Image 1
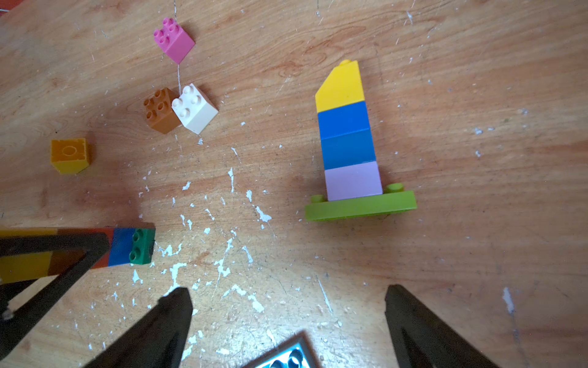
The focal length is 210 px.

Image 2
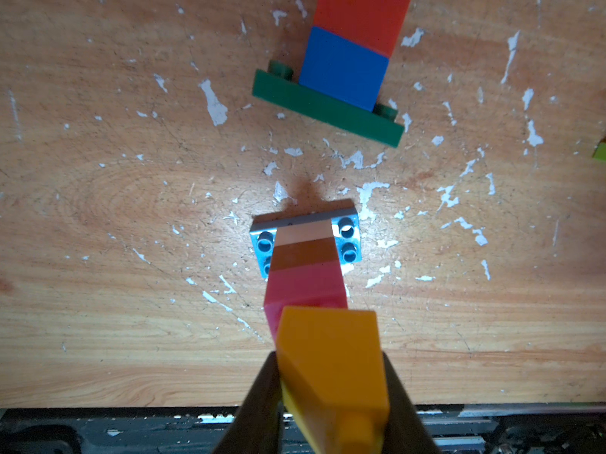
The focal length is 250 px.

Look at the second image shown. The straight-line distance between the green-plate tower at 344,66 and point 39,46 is 136 mm.
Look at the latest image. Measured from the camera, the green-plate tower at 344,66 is 96 mm away.
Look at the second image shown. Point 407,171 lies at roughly 145 mm from the camera.
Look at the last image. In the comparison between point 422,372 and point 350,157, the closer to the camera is point 350,157.
